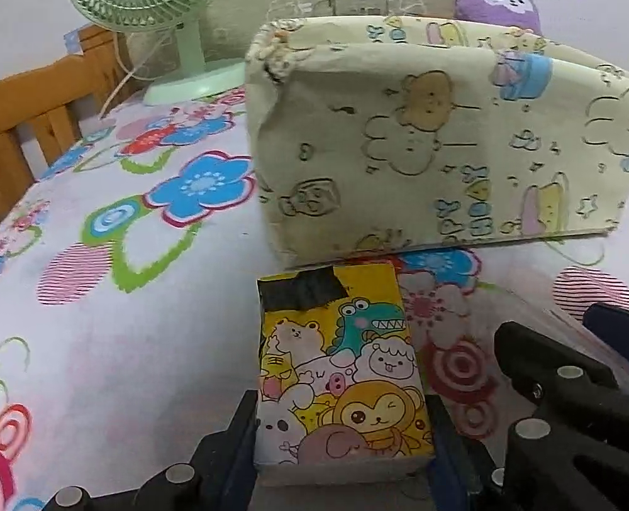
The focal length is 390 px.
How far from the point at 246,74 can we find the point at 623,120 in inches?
6.64

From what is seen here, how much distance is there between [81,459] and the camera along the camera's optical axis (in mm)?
113

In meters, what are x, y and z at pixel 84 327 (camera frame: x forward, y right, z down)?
(0.167, -0.115, 0.033)

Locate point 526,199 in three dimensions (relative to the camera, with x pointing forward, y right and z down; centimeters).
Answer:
(16.2, 9.8, -2.9)

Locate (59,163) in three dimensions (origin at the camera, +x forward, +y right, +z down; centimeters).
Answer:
(36.5, -29.1, -11.4)

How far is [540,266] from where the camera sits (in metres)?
0.171

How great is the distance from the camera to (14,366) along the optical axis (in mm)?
150

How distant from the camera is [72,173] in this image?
32.7cm

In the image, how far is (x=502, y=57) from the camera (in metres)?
0.118

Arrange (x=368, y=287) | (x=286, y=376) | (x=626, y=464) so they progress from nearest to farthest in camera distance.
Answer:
(x=626, y=464) < (x=286, y=376) < (x=368, y=287)

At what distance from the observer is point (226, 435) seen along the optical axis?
8.8 centimetres

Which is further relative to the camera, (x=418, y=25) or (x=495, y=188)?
(x=418, y=25)

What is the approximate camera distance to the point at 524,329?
0.111 metres

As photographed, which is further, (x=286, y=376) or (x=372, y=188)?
(x=372, y=188)

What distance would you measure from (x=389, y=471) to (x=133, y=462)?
0.297 ft

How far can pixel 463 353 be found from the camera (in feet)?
0.452

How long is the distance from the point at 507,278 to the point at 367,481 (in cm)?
11.8

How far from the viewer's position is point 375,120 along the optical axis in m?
0.134

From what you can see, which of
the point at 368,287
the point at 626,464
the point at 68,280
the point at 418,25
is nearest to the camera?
the point at 626,464

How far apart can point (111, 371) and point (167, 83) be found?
1.515 feet

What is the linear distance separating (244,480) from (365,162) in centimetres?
11.6

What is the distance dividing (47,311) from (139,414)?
0.335 ft
